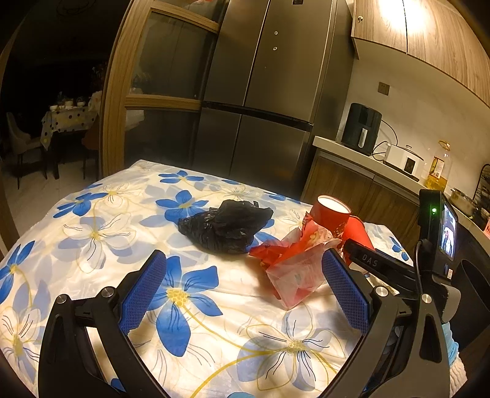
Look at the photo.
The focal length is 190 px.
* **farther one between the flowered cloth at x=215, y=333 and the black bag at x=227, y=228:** black bag
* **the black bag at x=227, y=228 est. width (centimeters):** 6
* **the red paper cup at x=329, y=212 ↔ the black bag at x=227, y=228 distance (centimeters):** 13
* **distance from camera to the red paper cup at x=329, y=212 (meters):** 0.22
